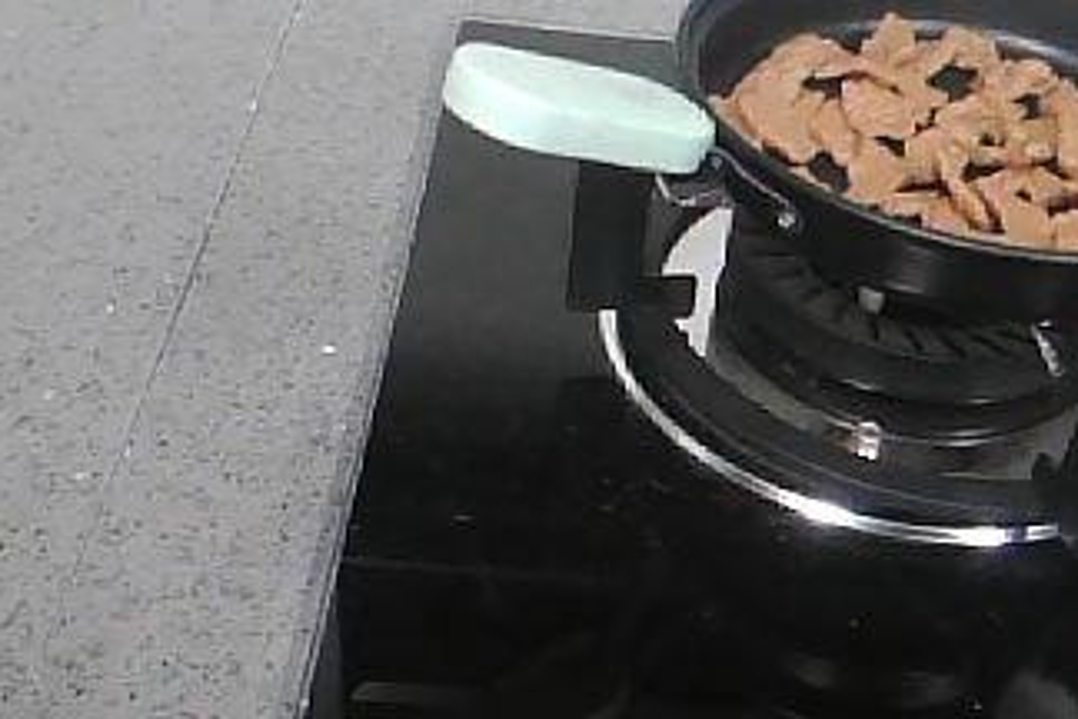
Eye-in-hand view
To make space for a caption beside the meat seen at x=956, y=134, away from the pale green handle seen at x=537, y=101, should the image be padded on the left or right edge?
right
Which side of the meat seen at x=956, y=134 do I nudge, right or left, so it ends up farther from the middle of the image?
left
